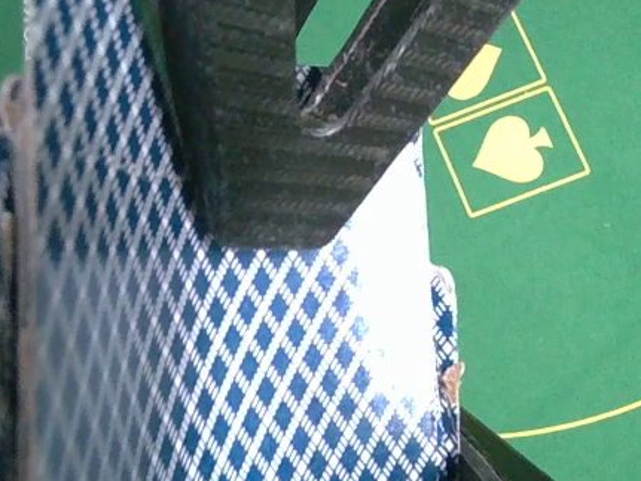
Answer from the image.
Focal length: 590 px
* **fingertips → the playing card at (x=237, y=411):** 3 cm
